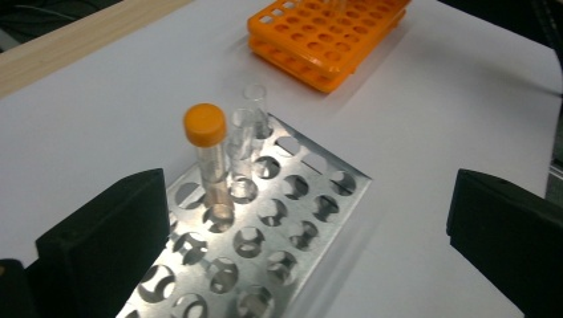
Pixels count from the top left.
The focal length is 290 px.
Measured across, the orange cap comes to 2.0 cm.
